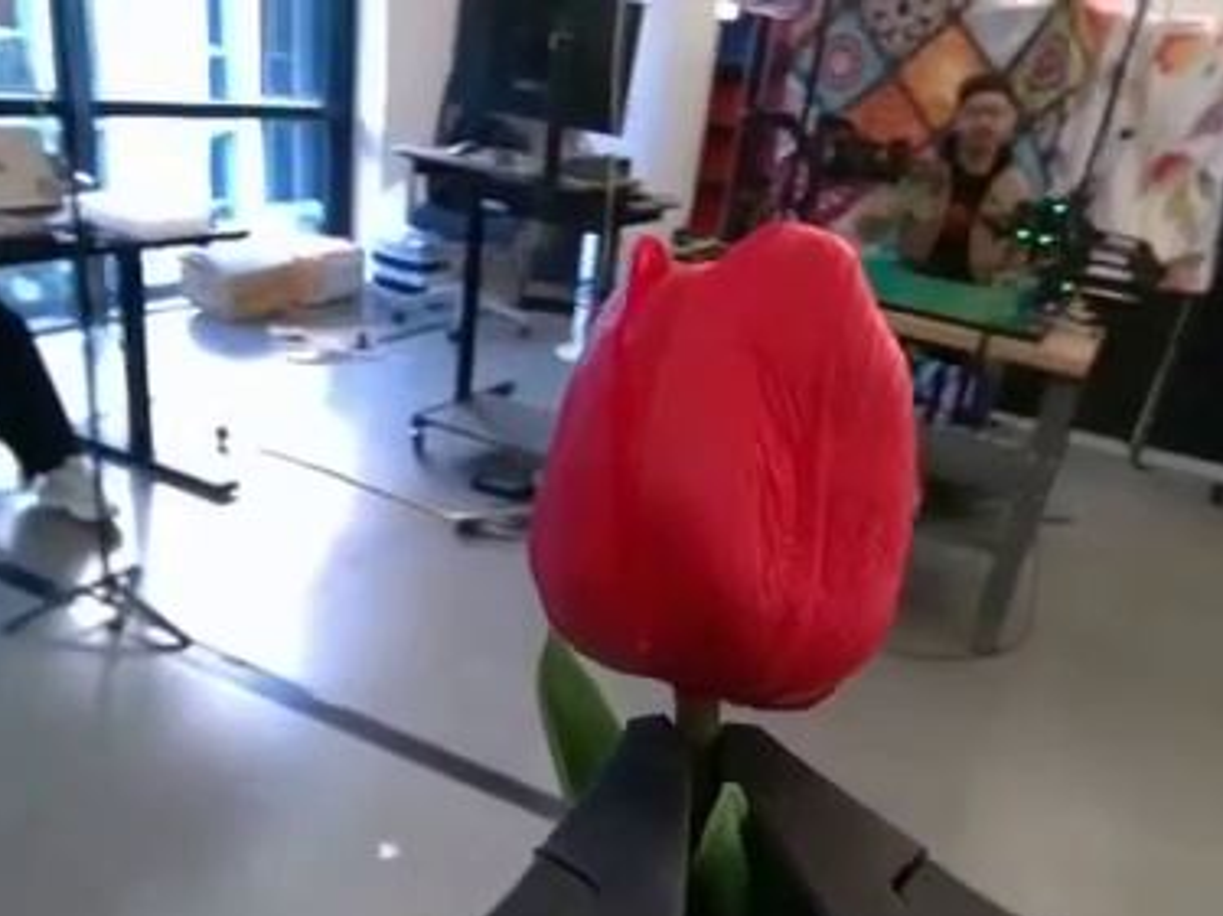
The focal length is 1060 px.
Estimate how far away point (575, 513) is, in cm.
10.1
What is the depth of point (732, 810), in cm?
8.9
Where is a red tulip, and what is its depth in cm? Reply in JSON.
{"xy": [725, 500], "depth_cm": 9.6}
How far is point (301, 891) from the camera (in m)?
1.884
